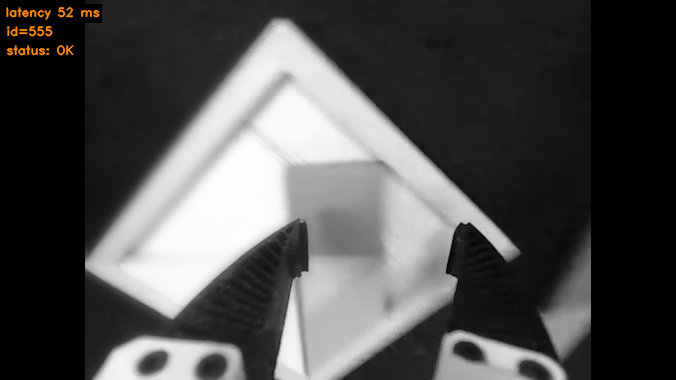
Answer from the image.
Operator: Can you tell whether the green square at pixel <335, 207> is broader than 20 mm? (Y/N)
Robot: Y
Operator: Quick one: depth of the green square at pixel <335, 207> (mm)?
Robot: 137 mm
